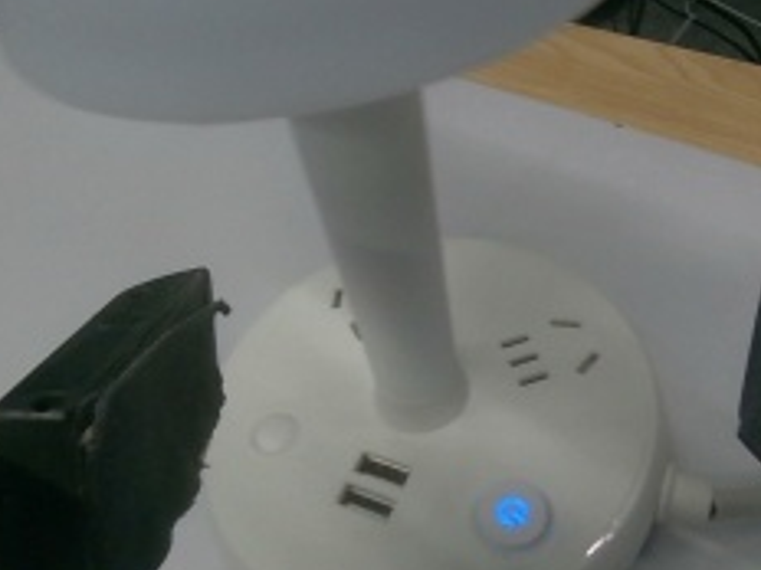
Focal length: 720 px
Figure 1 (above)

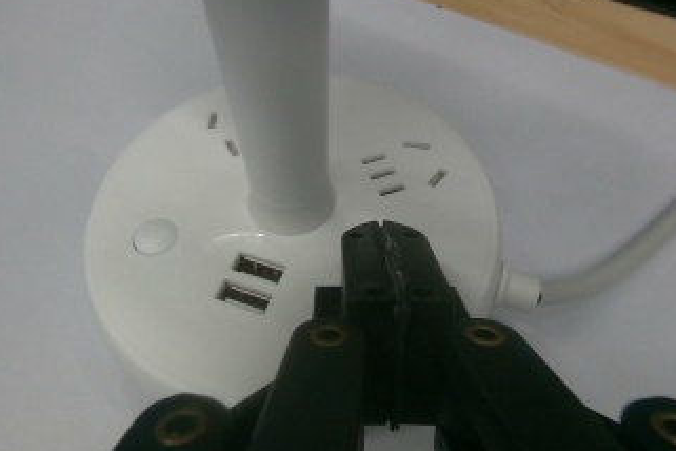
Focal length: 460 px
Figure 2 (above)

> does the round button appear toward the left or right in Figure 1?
right
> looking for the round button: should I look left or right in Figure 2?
left
